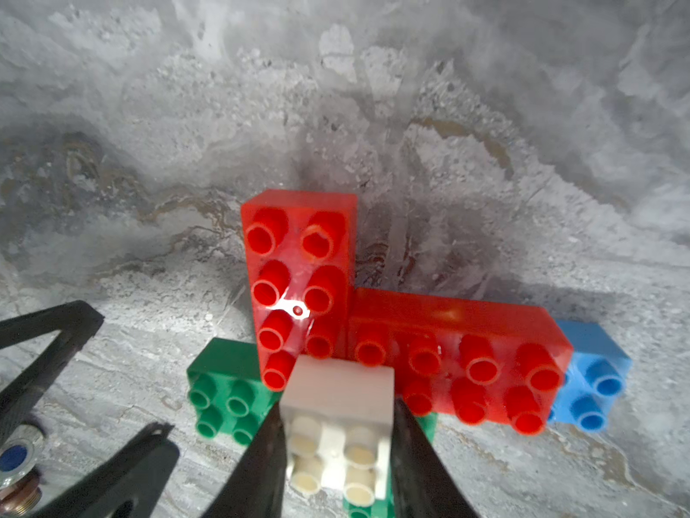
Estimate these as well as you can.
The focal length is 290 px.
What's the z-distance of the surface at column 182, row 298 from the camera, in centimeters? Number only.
12

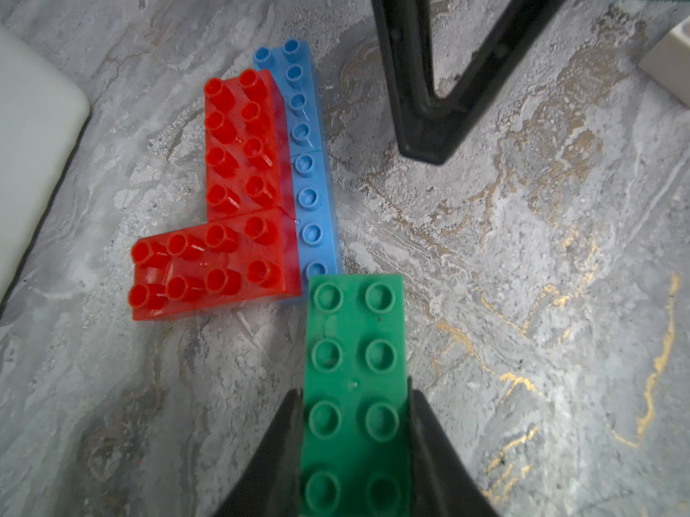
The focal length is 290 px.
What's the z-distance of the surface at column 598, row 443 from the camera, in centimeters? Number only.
11

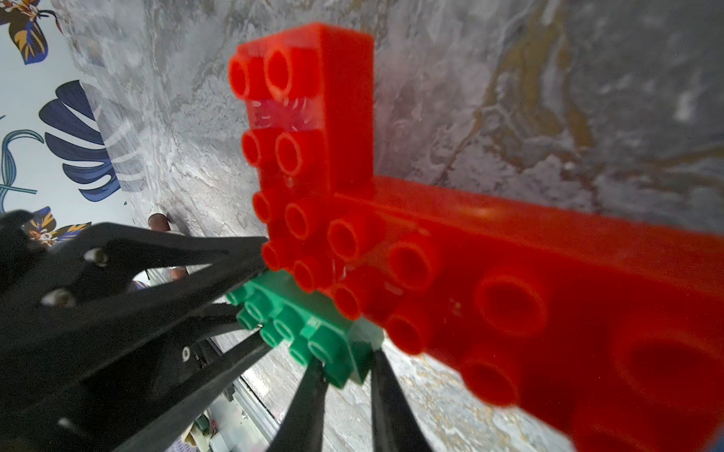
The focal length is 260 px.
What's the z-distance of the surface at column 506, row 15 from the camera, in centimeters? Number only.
6

